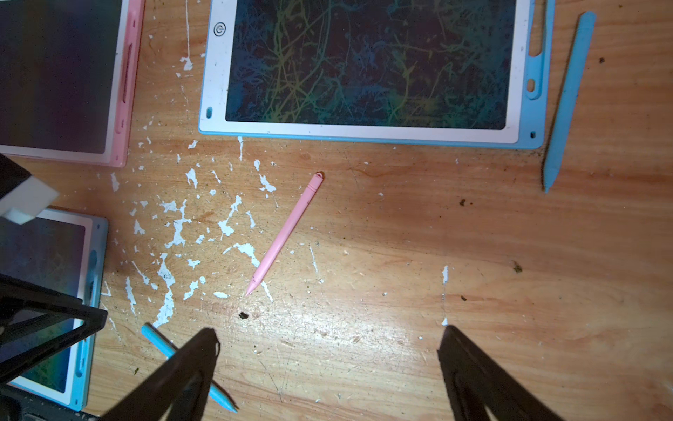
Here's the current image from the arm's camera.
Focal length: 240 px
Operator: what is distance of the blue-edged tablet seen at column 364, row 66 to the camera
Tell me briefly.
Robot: Roughly 196 millimeters.
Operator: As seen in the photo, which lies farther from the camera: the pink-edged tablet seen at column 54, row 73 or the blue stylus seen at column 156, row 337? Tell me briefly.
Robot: Probably the pink-edged tablet.
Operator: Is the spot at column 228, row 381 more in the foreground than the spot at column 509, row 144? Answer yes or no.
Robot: no
